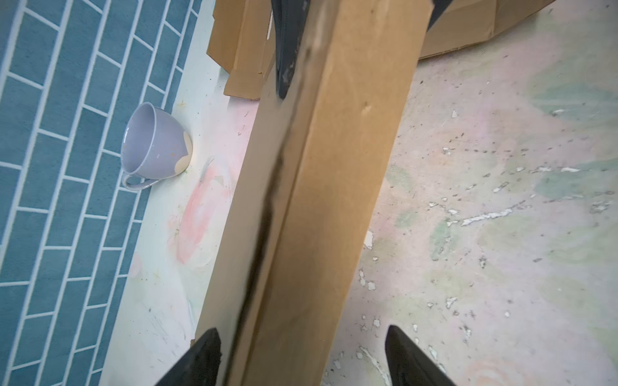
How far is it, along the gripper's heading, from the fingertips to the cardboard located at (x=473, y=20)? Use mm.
176mm.
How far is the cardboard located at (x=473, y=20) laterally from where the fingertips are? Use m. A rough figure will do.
0.15m right.
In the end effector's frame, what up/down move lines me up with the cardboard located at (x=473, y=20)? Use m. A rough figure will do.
0.14m up.
